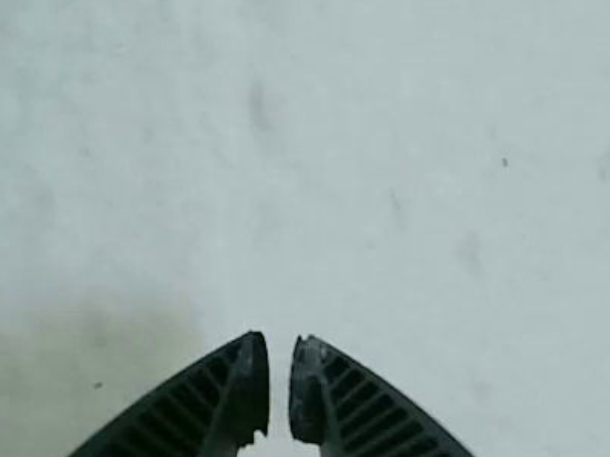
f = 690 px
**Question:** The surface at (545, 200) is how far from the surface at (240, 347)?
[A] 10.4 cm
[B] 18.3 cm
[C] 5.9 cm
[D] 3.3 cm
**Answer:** [A]

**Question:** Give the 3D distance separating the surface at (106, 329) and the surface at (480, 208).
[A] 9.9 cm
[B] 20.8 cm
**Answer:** [A]

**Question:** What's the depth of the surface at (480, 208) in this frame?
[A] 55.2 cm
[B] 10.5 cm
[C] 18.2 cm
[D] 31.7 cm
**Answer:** [C]

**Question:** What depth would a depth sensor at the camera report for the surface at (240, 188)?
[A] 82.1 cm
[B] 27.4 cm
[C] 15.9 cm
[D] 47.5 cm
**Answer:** [C]

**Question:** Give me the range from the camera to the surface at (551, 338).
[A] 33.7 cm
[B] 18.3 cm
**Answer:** [B]

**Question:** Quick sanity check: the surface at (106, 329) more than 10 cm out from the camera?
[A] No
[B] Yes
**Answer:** [B]

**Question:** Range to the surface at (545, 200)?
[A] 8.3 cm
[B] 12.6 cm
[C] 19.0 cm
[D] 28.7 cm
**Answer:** [C]

